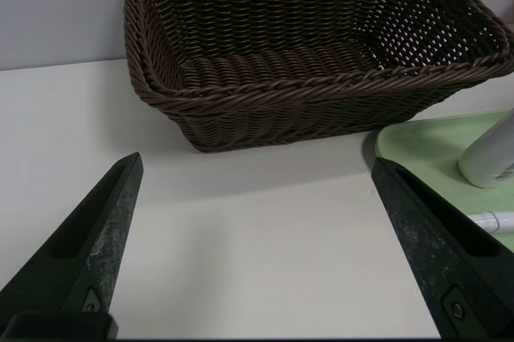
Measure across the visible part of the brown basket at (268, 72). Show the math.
Real span: about 26.9 cm
Edges: (130, 76), (501, 76)
Span in pixels = 501 - 130 = 371 px
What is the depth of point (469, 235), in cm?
8.1
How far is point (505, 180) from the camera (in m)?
0.28
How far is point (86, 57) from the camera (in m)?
0.37
